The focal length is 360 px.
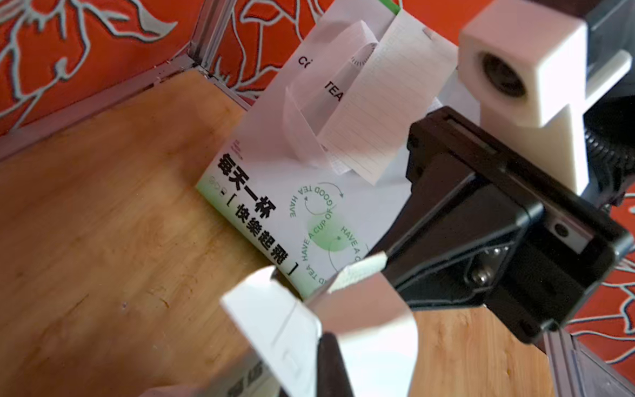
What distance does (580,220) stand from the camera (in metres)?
0.154

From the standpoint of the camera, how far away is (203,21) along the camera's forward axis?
0.555m

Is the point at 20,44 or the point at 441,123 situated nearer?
the point at 441,123

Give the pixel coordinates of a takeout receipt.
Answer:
(273, 326)

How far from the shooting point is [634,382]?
2.282 ft

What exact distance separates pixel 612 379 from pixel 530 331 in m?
0.679

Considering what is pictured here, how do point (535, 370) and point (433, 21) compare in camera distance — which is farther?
point (535, 370)

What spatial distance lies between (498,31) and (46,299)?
36.0 centimetres

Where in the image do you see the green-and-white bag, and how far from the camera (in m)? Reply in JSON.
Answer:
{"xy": [283, 167], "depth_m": 0.363}

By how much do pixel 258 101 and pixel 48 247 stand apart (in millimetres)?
223

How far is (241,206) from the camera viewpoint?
381mm

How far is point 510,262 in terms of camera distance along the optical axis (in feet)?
0.588

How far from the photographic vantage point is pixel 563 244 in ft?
0.521

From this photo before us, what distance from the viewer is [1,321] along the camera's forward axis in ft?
0.932

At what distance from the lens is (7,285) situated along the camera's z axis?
11.67 inches

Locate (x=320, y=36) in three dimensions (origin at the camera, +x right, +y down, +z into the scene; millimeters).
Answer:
(3, -149, 340)

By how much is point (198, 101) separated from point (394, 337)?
1.567 feet

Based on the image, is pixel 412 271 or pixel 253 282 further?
pixel 412 271

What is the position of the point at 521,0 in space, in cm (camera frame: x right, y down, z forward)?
(6.4, -5.9, 10.8)
